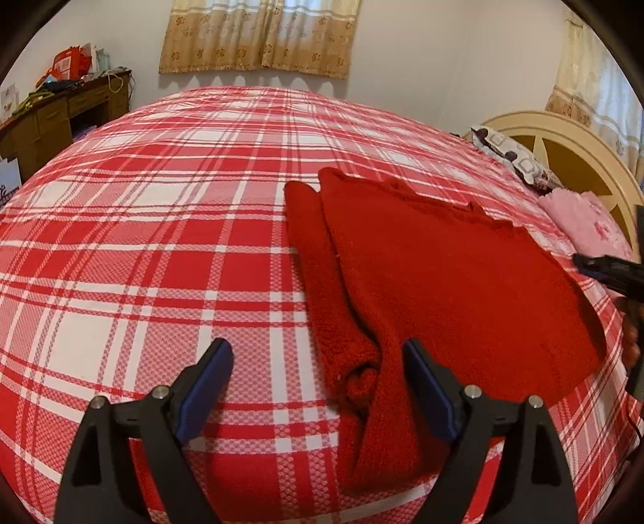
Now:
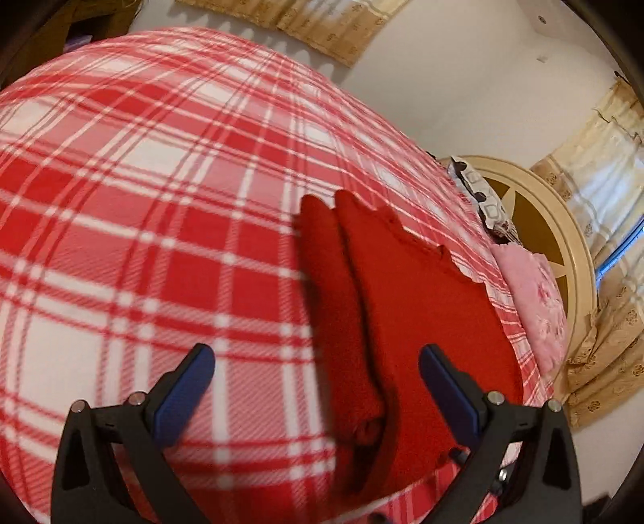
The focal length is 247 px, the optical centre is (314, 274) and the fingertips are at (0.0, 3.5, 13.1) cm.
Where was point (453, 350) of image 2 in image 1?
[495, 296]
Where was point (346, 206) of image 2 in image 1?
[327, 181]
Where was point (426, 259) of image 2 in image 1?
[449, 216]
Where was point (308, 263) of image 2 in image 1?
[291, 237]
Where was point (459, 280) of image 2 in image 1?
[497, 233]
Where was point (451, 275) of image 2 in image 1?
[484, 229]
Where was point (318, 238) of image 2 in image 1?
[299, 215]
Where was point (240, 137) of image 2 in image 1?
[234, 161]
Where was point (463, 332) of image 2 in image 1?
[511, 280]
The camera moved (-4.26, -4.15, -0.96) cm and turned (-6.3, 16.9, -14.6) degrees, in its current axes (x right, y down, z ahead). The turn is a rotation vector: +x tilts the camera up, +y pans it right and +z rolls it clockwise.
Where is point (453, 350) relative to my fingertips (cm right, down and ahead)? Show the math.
Same point in image 1: (495, 296)
Lens distortion: too large to triangulate
Depth ≈ 20.2 cm
Right of the camera ≈ 13.4 cm
Down from the camera ≈ 7.3 cm
From the fingertips = (right, down, depth) - fingertips = (13.4, 7.3, 20.2) - (0.0, 3.5, 13.1) = (13.4, 3.8, 7.1) cm
Between the fingers? no
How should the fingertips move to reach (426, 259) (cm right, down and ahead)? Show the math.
Same point in image 1: (449, 216)
Lens distortion: too large to triangulate
Depth ≈ 26.6 cm
Right of the camera ≈ 13.1 cm
Down from the camera ≈ -1.8 cm
From the fingertips = (right, down, depth) - fingertips = (13.1, -1.8, 26.6) - (0.0, 3.5, 13.1) = (13.1, -5.3, 13.5) cm
Between the fingers? no
